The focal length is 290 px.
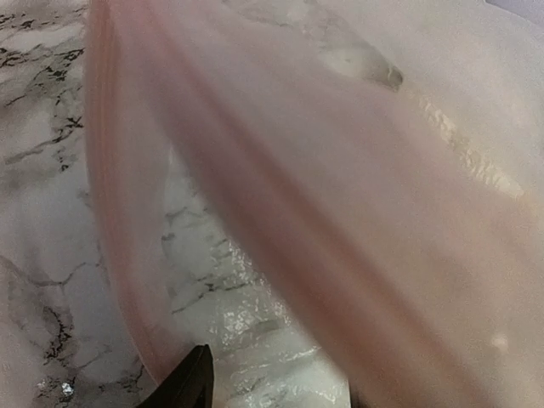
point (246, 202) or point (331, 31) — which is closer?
point (246, 202)

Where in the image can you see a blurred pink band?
(255, 195)

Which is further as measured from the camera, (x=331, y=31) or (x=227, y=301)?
(x=331, y=31)

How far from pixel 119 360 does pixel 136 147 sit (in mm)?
74

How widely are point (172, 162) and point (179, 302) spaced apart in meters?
0.05

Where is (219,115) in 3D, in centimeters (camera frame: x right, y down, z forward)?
(-2.1, -3.5, 10.0)

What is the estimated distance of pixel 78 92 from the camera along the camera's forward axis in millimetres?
75

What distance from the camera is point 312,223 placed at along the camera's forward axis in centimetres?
11.3

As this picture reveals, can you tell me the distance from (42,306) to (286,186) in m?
0.10

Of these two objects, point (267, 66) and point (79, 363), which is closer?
point (79, 363)

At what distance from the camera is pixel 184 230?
0.307 ft

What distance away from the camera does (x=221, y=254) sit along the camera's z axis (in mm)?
100

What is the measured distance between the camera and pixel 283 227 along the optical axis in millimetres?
109

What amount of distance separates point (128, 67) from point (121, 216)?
53 mm

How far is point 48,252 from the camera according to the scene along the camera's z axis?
0.231 feet

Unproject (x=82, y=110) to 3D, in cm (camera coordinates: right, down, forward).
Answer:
(-6.4, -3.3, 7.6)

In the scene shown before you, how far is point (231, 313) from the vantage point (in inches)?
3.98

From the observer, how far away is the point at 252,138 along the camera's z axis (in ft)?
0.35
